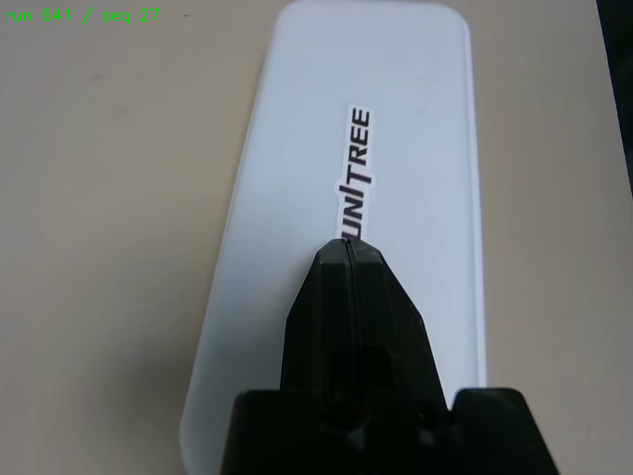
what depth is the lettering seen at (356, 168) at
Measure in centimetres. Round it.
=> 14 cm
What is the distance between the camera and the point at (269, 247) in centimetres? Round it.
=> 13 cm
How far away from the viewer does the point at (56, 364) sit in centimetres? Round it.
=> 13 cm
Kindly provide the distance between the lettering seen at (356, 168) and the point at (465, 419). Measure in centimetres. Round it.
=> 10 cm
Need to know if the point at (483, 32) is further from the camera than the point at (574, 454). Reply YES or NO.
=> YES
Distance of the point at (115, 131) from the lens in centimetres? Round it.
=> 17 cm
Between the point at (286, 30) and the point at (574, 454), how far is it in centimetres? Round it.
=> 19 cm
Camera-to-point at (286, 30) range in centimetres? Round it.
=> 17 cm
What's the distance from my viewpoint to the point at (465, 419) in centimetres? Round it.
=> 6 cm
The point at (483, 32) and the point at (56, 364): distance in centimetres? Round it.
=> 25 cm
